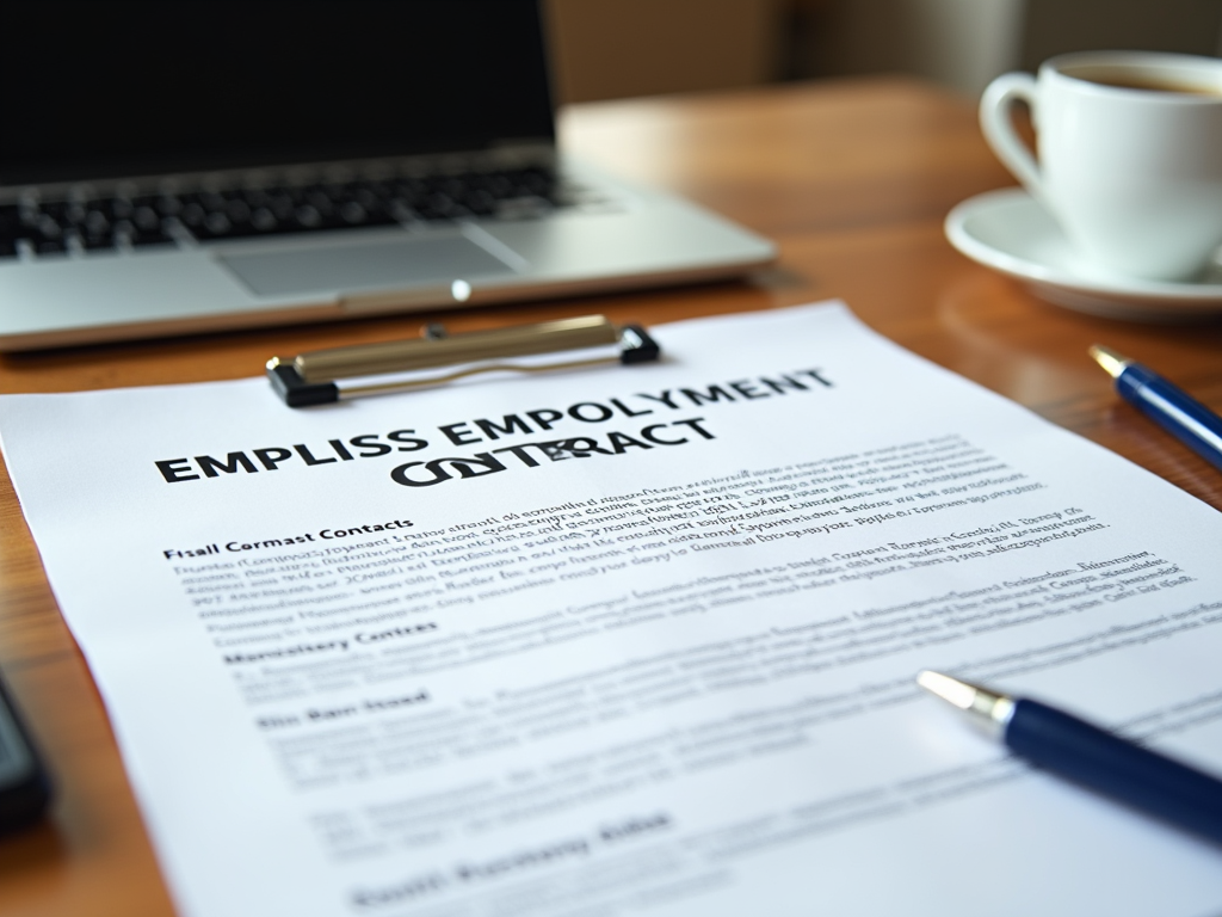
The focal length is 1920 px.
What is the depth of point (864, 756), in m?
0.430
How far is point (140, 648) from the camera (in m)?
0.453
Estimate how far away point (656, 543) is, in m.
0.494
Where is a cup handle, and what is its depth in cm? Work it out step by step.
Location: (1006, 128)
Edges: (1000, 77), (1035, 198)
Size in the image = √((1035 − 1000)² + (198 − 77)²) = 126 px
Physical size ≈ 4.5 cm
Distance = focal length × physical size ÷ size in the image = 1920 × 4.5 ÷ 126 = 68.6 cm
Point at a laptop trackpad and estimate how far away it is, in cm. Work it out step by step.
Location: (364, 265)
Edges: (224, 265), (499, 258)
Size in the image = √((499 − 224)² + (265 − 258)²) = 275 px
Physical size ≈ 9.3 cm
Distance = focal length × physical size ÷ size in the image = 1920 × 9.3 ÷ 275 = 64.9 cm
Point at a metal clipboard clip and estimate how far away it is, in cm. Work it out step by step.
Location: (455, 359)
Edges: (271, 382), (649, 338)
Size in the image = √((649 − 271)² + (382 − 338)²) = 381 px
Physical size ≈ 11.7 cm
Distance = focal length × physical size ÷ size in the image = 1920 × 11.7 ÷ 381 = 59.0 cm
